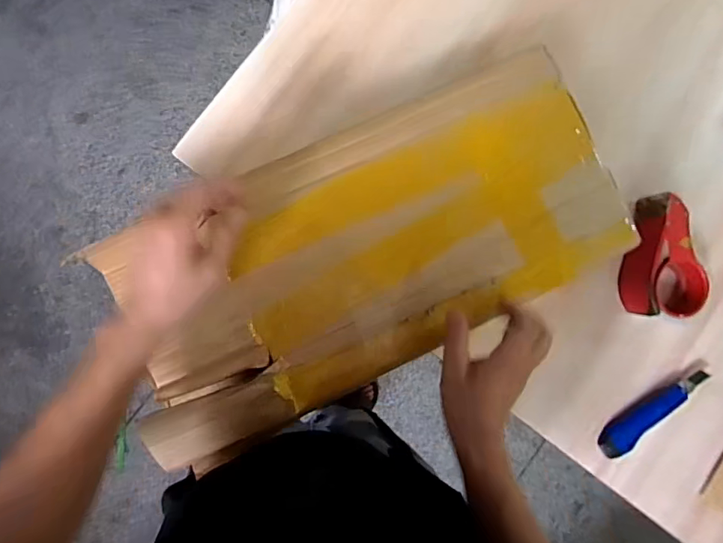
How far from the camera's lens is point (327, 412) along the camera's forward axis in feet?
4.210

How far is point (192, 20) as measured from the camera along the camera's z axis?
4.398 feet

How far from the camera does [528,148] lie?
0.540 m

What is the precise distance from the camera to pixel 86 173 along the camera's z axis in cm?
126.7

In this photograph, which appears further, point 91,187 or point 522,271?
point 91,187

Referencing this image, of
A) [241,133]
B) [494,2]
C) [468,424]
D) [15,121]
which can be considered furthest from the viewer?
[15,121]

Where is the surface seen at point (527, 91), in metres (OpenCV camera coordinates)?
(0.182, -0.200, 0.541)

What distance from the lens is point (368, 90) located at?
2.140 feet

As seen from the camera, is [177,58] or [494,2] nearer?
[494,2]

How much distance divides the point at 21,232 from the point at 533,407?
134.0 cm

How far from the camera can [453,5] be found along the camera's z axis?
67.1 cm

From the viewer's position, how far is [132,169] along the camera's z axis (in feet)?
4.274

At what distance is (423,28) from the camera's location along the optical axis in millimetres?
663

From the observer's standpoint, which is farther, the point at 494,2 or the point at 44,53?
the point at 44,53

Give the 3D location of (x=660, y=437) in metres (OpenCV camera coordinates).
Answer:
(0.431, 0.242, 0.728)

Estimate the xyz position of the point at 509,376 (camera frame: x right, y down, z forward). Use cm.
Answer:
(13.4, 9.6, 44.5)

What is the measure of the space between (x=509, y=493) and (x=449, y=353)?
13.6 cm

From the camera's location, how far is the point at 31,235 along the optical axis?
122.0 cm

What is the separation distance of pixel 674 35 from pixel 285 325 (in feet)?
2.322

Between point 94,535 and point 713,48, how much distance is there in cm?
168.8

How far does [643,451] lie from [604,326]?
203 millimetres

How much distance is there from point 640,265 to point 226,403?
1.799 feet

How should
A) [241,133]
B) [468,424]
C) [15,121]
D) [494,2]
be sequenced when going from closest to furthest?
[468,424]
[241,133]
[494,2]
[15,121]
